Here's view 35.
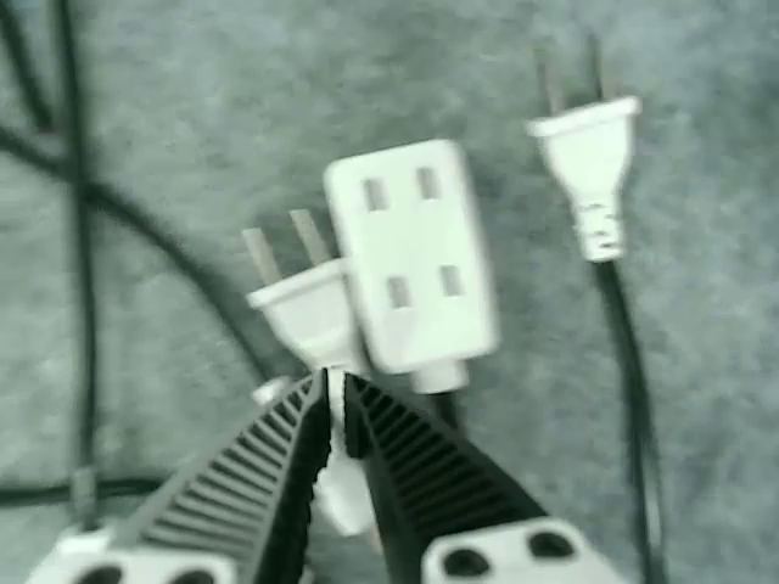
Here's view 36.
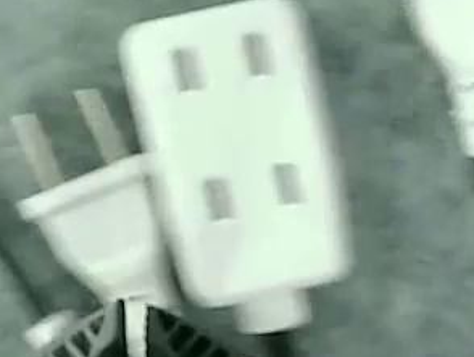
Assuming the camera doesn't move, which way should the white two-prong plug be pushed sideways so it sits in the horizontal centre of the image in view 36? Left
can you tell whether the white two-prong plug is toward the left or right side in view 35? Right
